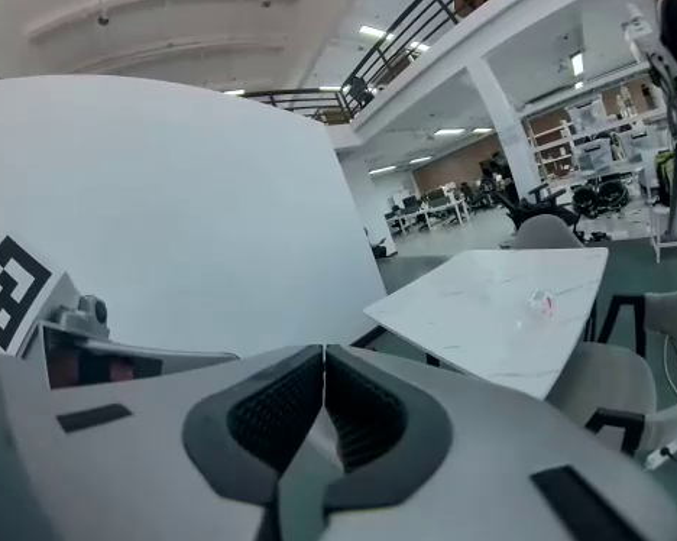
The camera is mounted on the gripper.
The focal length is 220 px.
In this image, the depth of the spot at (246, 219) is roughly 1.32 m.
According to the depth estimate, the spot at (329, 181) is 1.63 m from the camera.
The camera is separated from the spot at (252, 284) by 1.39 m.
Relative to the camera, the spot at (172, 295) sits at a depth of 1.13 m.
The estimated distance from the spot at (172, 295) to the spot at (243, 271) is 0.47 m.
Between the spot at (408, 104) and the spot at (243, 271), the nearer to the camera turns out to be the spot at (243, 271).
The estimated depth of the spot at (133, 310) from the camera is 1.01 m.
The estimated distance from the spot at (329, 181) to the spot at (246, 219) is 0.72 m.
